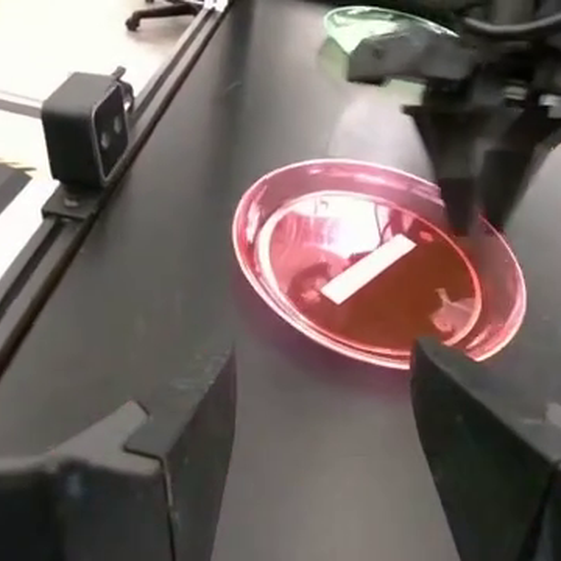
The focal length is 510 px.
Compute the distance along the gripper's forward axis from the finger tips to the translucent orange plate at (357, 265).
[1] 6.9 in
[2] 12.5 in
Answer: [1]
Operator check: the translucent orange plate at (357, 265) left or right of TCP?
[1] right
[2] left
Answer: [1]
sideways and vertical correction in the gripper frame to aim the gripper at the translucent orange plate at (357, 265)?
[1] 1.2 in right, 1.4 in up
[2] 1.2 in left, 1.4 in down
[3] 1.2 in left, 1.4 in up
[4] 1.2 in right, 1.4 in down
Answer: [4]
